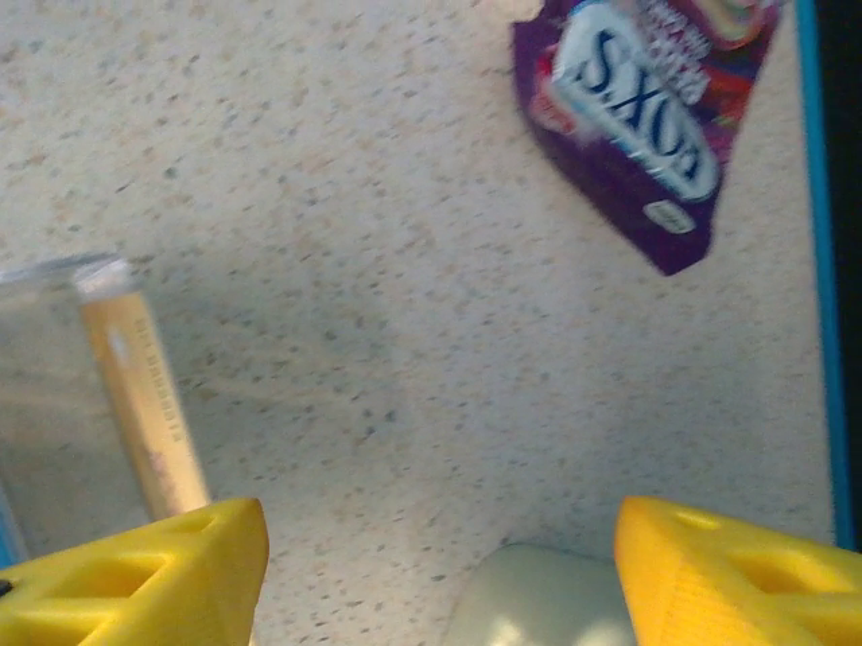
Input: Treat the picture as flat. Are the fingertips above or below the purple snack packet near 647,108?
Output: below
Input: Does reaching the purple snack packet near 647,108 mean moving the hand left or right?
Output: right
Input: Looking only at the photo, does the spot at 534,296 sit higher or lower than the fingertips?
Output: higher
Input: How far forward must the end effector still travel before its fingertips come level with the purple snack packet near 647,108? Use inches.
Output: 5.2 inches
